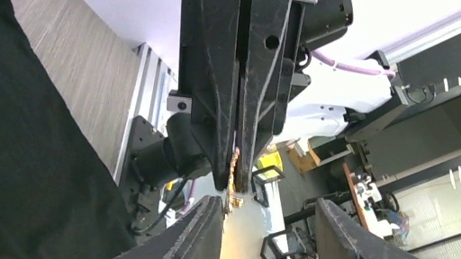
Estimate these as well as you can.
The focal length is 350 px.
Q: How far away along the pointing direction is the brooch at pixel (232, 172) from the gripper fingertips? I need it in metres. Just the number.
A: 0.019
Q: From the wrist camera, does the brooch at pixel (232, 172) show up left or right of the gripper?
A: left
